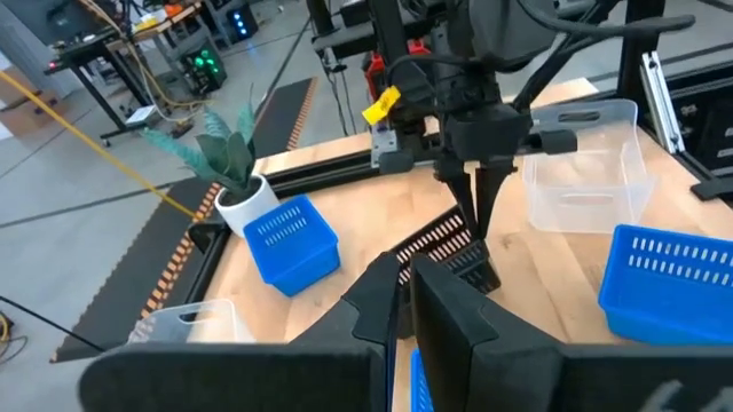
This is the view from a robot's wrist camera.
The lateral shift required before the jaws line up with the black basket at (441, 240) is 6.9 centimetres right.
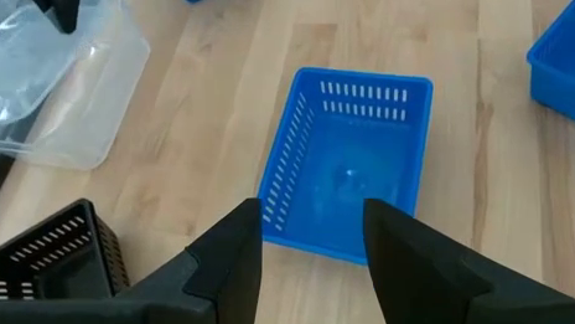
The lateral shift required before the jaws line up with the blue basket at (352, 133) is 5.8 centimetres right.
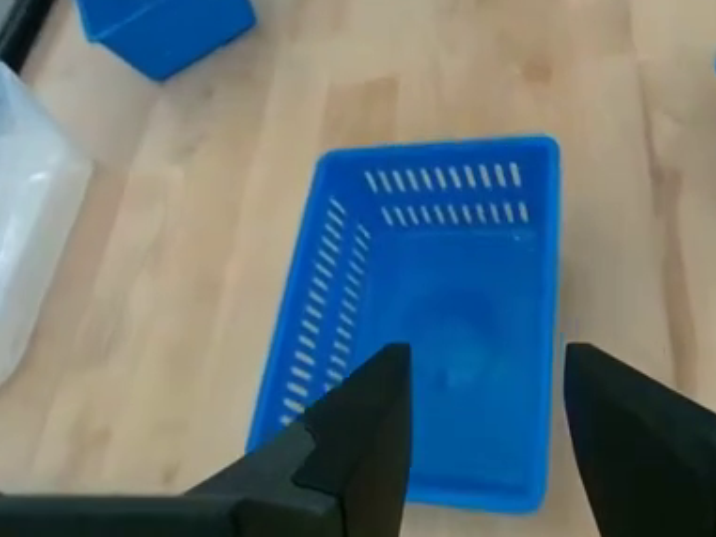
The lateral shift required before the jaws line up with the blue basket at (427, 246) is 1.2 centimetres left.
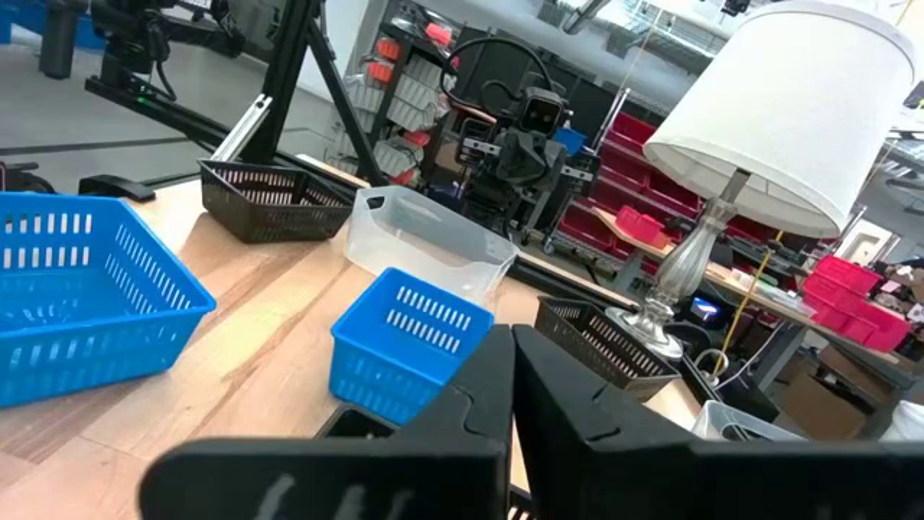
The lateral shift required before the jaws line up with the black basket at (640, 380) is 16.7 centimetres right.
